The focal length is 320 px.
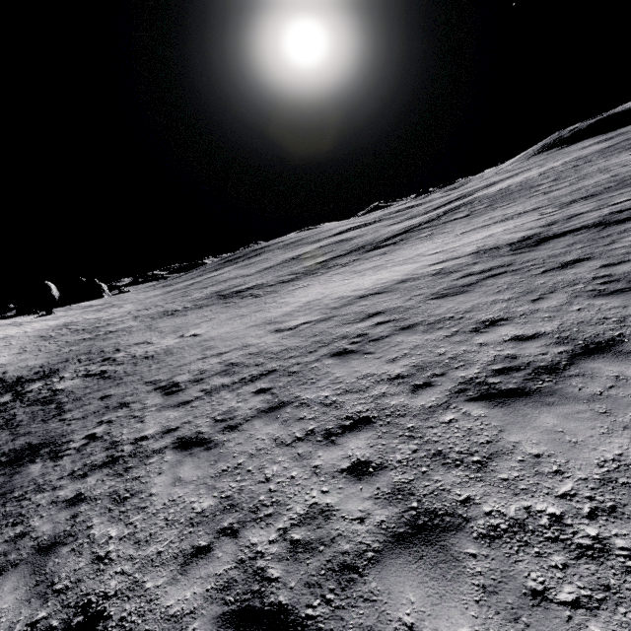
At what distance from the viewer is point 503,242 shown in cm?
1418

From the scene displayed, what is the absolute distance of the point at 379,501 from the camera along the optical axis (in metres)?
3.73

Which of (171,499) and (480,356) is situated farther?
(480,356)

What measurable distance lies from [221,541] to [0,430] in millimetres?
14514

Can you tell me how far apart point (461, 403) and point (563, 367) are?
1.66 meters

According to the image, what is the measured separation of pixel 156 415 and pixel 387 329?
6.88m

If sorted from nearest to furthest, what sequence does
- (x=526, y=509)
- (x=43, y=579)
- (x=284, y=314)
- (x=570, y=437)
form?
(x=526, y=509)
(x=570, y=437)
(x=43, y=579)
(x=284, y=314)

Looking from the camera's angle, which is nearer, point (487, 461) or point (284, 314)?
point (487, 461)

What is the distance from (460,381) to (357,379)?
2.10 meters

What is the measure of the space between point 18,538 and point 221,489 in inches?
161

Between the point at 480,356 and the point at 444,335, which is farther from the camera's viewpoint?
the point at 444,335

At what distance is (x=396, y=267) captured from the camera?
57.7ft

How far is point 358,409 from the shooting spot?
5664 millimetres

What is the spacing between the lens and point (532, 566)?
8.62 feet

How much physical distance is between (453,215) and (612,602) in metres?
28.6

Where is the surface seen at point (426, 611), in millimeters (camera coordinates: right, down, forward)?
(910, 2432, 2590)

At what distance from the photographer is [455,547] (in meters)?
2.97

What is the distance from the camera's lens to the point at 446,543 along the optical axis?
3.03 meters

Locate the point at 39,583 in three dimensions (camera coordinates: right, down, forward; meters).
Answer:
(-3.86, 3.75, 4.42)

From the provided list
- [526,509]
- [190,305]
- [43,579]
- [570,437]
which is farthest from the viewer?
[190,305]

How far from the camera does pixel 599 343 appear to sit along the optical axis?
5.09m

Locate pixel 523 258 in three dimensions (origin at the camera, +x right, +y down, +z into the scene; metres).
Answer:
(7.24, -1.98, 11.00)

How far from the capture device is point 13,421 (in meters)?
13.2
